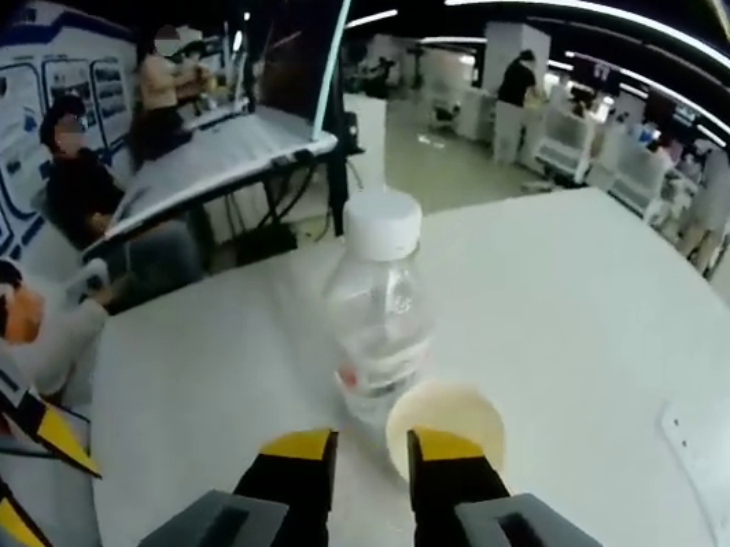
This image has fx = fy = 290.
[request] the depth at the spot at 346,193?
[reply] 50.8cm
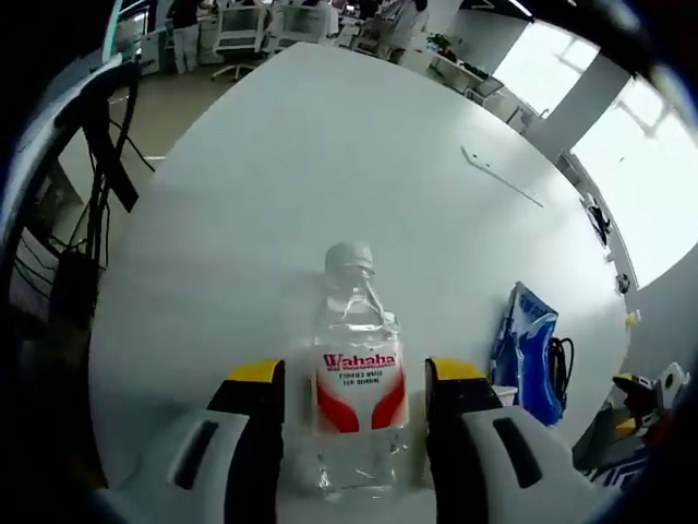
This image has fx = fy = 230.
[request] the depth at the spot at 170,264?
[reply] 14.2cm
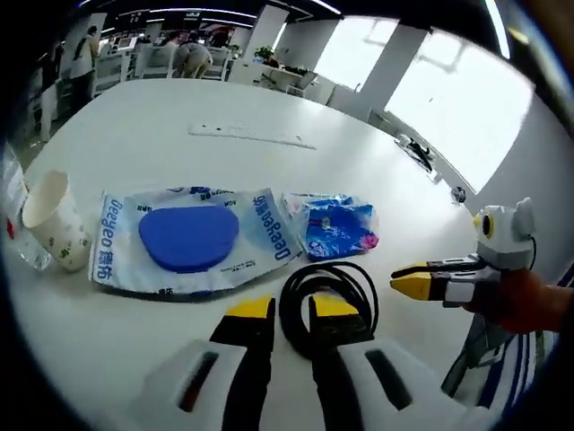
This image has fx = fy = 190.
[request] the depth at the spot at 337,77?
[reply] 300.6cm
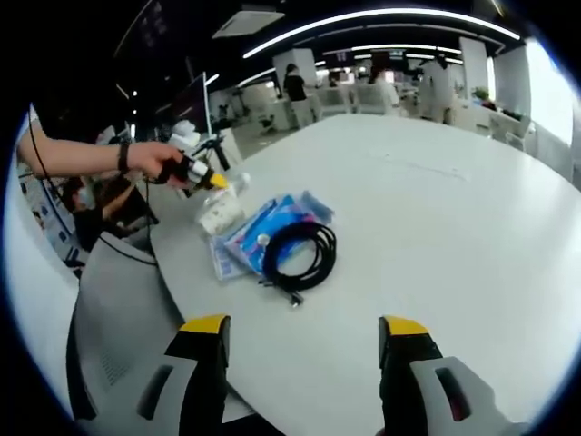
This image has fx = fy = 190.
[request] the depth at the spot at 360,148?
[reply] 54.4cm
